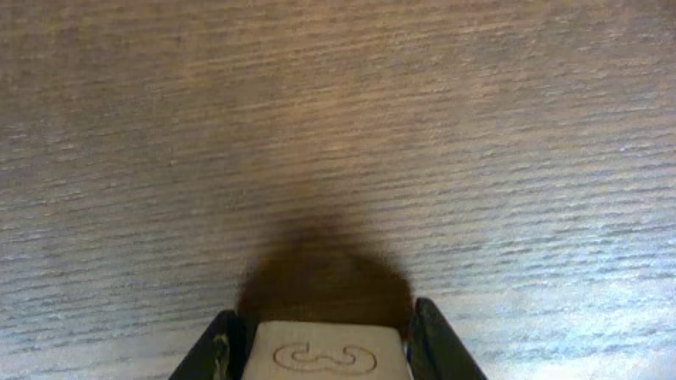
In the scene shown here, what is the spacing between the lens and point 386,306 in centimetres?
10.3

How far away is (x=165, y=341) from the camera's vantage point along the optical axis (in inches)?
4.03

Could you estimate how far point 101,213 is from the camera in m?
0.097

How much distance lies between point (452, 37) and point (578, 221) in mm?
48

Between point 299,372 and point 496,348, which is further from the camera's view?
point 496,348

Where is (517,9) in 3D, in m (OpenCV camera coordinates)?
(0.036, -0.036, 0.093)

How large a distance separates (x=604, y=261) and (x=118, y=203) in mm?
106

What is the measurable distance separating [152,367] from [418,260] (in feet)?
0.212

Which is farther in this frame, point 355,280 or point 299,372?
point 355,280

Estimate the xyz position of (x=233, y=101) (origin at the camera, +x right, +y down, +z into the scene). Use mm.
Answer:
(-22, -18, 94)

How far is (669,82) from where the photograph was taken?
0.317 feet

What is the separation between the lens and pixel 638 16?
94 millimetres

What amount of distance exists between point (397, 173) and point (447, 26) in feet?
0.104

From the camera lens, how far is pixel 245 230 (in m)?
0.099

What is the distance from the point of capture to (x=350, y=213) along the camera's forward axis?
0.099m

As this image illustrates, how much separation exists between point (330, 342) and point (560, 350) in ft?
0.176

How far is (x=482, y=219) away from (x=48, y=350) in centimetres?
10.1

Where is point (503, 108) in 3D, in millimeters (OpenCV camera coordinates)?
(34, -17, 96)

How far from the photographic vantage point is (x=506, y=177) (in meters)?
0.099

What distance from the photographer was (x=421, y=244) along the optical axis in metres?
0.101
